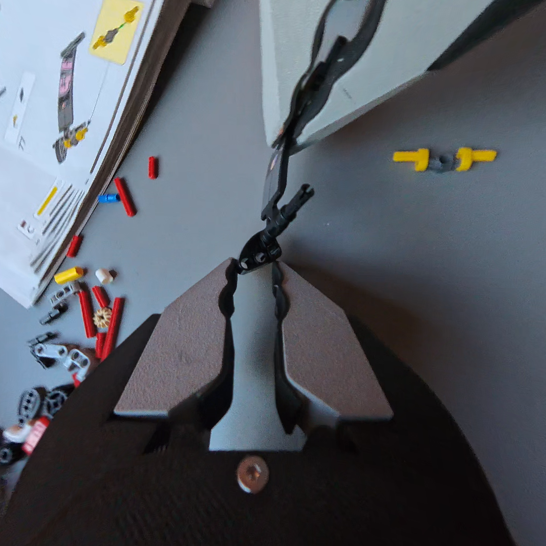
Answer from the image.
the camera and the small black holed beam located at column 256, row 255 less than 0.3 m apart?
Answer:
Yes
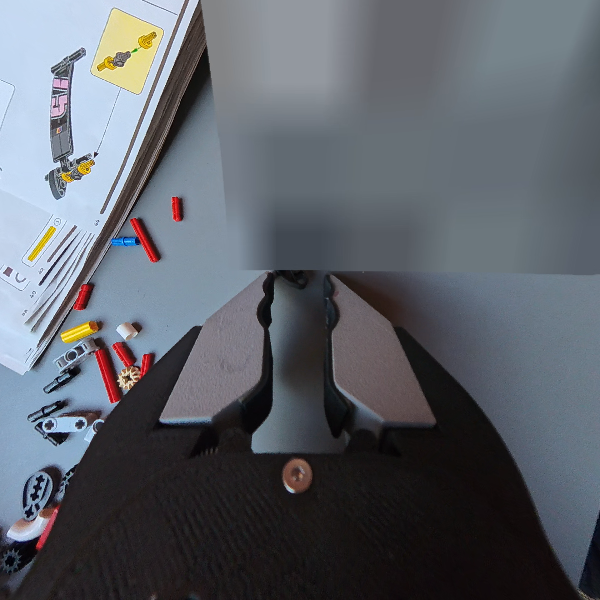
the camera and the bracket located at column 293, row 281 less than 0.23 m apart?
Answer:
Yes
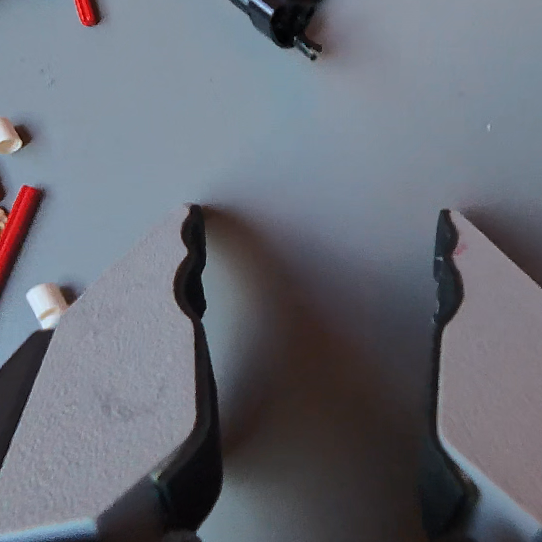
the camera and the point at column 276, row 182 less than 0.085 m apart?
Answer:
No
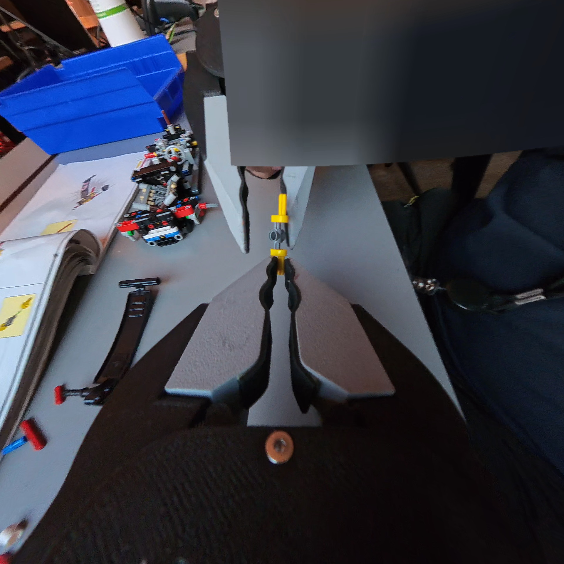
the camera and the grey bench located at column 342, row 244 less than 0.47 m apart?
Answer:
Yes
